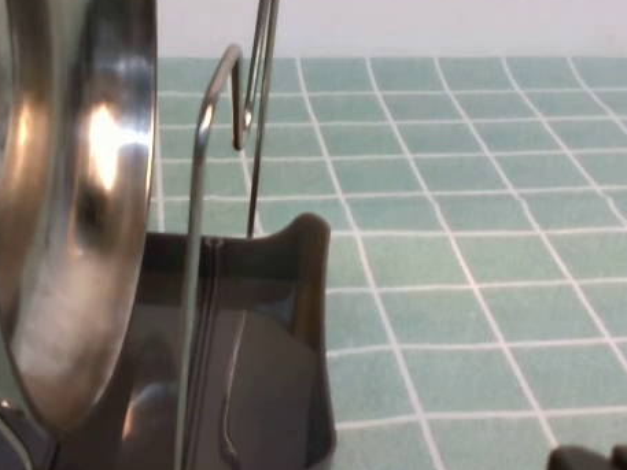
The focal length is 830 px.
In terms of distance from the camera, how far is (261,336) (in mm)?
386

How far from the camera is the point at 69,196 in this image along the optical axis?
311 millimetres

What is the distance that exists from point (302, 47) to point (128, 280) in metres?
0.32

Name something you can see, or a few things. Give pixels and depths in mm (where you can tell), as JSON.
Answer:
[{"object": "dark grey rack", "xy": [281, 347], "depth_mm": 382}, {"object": "lid", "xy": [15, 170]}]

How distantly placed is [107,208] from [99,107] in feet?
0.13

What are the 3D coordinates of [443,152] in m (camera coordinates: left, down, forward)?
(-0.082, -0.052, 0.536)

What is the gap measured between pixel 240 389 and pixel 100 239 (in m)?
0.09

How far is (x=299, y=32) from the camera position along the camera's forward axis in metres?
0.60

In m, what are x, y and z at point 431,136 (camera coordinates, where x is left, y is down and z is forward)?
(-0.076, -0.064, 0.549)

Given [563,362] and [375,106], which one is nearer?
[563,362]

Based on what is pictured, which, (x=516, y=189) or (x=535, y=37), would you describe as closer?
(x=516, y=189)

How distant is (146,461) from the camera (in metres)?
0.33

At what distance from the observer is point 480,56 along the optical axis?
2.125 ft

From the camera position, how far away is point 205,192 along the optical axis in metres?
0.47

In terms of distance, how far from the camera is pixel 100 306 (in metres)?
0.32

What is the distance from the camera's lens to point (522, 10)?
0.63 meters

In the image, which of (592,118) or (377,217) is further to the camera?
(592,118)

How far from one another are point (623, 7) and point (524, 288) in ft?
1.02
